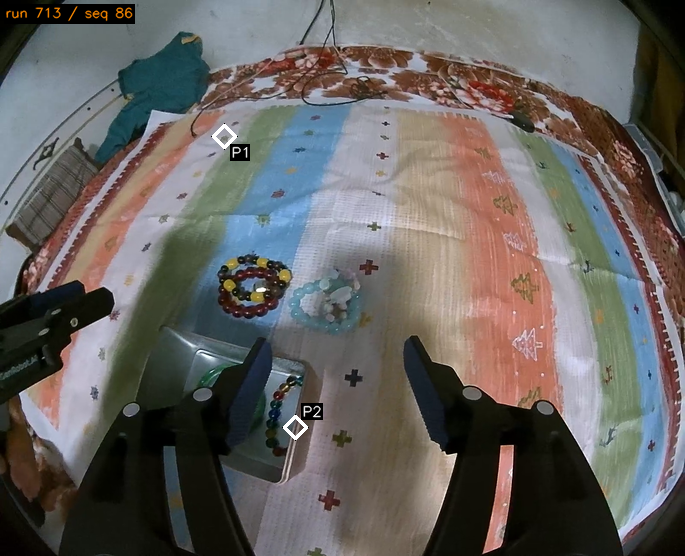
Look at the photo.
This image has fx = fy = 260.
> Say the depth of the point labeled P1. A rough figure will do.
That's 474 millimeters.
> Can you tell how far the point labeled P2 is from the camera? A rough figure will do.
It's 151 millimeters away.
